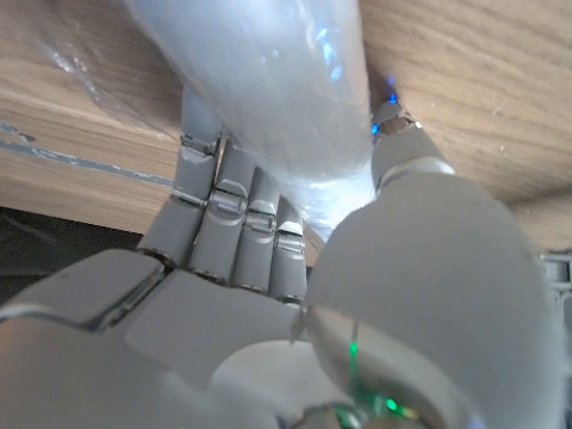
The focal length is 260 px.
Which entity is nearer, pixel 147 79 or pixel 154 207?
pixel 147 79

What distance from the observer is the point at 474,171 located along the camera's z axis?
11.6cm

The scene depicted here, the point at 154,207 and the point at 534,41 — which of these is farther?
the point at 154,207

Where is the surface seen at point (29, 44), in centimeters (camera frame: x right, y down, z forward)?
(-8.1, -4.9, 8.1)

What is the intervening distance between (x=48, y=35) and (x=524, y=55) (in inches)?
5.28

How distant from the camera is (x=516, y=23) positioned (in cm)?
6.7

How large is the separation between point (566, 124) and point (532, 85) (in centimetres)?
2.4

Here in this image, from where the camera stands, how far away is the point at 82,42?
79 millimetres

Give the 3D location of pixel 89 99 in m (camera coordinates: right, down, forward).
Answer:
(-0.075, -0.040, 0.099)

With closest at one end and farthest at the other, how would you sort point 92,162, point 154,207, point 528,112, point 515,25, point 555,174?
point 515,25 < point 528,112 < point 555,174 < point 92,162 < point 154,207

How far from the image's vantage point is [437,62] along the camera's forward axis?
3.02 inches

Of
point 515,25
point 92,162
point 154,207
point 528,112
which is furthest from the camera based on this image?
point 154,207

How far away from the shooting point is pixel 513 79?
7.9cm

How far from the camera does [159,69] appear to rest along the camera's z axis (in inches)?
3.39

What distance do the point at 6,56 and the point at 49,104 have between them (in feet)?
0.063

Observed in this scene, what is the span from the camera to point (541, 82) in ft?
0.260

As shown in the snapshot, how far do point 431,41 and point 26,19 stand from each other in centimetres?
11.3

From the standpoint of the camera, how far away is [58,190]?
6.84 inches

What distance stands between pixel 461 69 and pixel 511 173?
2.42 inches

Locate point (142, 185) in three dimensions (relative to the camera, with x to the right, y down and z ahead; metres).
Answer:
(-0.087, -0.016, 0.157)

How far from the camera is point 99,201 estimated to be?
18.3 cm

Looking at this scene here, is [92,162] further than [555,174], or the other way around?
[92,162]

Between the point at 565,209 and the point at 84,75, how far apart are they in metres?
0.214
